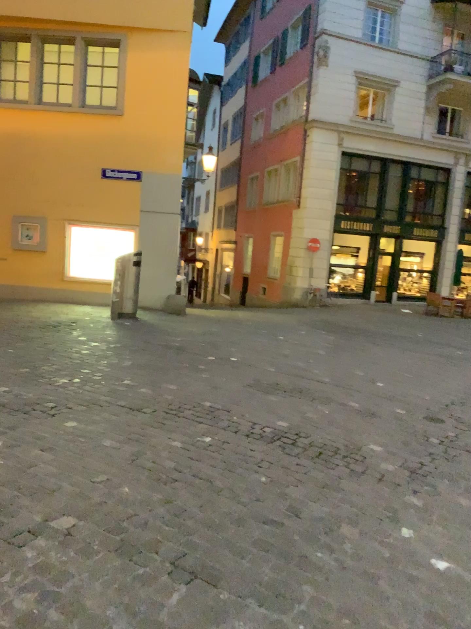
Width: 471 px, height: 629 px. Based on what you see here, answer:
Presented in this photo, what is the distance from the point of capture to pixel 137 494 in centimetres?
273

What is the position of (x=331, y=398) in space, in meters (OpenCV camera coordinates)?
(0.90, 0.84, 4.88)

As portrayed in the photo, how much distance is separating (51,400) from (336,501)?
2.50 m

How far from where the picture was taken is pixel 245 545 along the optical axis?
2.35 metres

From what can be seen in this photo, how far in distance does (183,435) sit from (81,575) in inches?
64.2

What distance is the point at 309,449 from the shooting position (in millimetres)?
3566

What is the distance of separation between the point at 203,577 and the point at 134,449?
133 centimetres

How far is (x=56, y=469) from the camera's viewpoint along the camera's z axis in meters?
2.97

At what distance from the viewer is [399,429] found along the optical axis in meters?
4.14

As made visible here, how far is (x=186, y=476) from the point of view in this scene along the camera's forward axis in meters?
2.98

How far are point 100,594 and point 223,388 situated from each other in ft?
9.97

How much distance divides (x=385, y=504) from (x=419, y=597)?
0.77 meters

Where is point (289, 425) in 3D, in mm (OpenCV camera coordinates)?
(426, 910, 4047)

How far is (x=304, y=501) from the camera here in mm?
2807

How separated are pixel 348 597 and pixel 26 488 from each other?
168cm

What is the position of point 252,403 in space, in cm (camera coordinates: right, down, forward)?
(16, 83, 454)

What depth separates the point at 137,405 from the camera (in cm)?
425

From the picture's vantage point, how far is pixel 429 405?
4.86m
